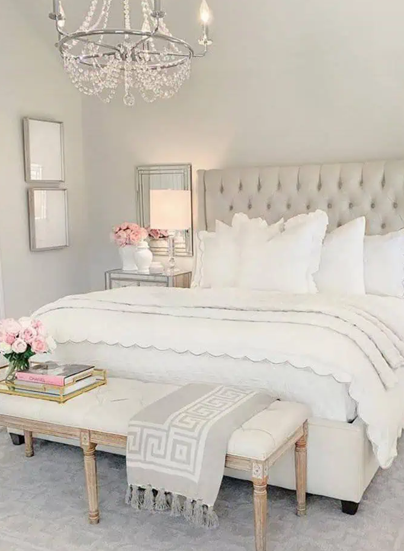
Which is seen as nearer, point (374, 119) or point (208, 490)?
point (208, 490)

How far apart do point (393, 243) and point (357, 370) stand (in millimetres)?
1939

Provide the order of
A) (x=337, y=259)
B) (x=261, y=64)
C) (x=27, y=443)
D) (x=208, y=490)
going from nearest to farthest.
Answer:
(x=208, y=490)
(x=27, y=443)
(x=337, y=259)
(x=261, y=64)

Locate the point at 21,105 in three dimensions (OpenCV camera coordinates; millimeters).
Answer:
(-1575, -1484, 5539)

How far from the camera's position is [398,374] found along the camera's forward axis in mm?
3165

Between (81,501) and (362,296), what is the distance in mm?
2157

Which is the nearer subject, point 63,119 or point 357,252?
point 357,252

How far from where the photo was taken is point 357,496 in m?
2.59

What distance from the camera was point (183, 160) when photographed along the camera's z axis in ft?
18.8

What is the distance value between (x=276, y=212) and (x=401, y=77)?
138 cm

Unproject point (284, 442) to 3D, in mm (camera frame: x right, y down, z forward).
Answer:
(312, 633, 2357)

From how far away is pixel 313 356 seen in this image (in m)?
2.72

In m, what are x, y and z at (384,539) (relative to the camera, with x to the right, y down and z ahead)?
(0.72, 1.04, 2.43)

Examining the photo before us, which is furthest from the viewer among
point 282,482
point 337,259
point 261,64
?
point 261,64

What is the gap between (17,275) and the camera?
5599mm

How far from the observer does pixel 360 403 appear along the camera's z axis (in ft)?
8.72

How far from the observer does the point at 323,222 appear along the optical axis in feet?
14.1

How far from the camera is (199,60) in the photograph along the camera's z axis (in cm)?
547

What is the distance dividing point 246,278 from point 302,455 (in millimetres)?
1735

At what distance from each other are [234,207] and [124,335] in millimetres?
2369

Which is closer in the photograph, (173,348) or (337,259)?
(173,348)

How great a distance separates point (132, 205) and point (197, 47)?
5.22ft

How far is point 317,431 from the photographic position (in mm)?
2674
